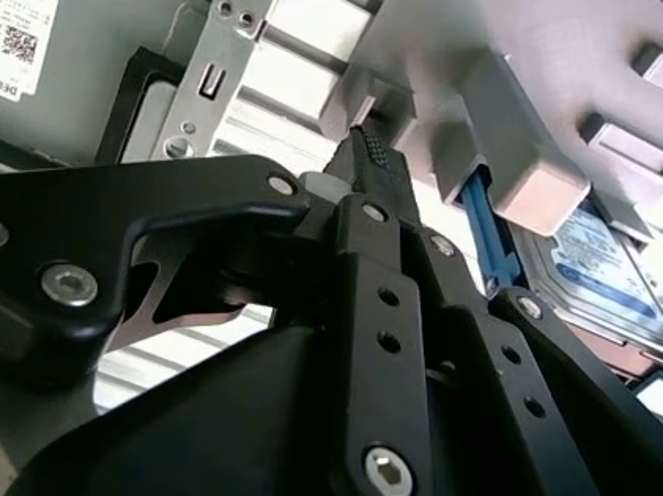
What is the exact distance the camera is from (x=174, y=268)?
99 millimetres

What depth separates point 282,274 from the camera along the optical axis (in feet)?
0.368

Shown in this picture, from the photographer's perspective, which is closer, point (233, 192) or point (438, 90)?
point (233, 192)

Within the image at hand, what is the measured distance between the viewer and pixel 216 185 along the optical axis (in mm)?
105

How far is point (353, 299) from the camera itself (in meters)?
0.089

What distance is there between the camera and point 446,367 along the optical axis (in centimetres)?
10.0

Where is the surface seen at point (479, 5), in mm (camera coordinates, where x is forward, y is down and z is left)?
(330, -131, -80)

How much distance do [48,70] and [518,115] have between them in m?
0.188

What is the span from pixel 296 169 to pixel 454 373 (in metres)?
0.311

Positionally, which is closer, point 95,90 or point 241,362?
point 241,362

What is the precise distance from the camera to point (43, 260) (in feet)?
0.246

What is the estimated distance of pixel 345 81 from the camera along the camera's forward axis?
358 millimetres

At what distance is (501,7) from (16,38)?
245 mm

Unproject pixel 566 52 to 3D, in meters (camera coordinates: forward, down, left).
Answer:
(0.343, -0.109, -0.131)

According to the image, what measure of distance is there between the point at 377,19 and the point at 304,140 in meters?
0.088

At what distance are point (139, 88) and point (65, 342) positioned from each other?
140mm

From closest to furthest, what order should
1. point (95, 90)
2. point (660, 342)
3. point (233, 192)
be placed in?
point (233, 192) < point (95, 90) < point (660, 342)

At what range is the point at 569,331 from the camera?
0.379 feet

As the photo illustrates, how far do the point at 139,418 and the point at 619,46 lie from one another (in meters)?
0.352

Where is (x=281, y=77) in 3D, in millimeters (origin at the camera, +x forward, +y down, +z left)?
(362, -100, 30)

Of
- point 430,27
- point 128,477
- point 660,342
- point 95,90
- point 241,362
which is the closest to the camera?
point 128,477

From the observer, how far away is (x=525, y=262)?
11.00 inches

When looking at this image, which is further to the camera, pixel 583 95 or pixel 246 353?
pixel 583 95
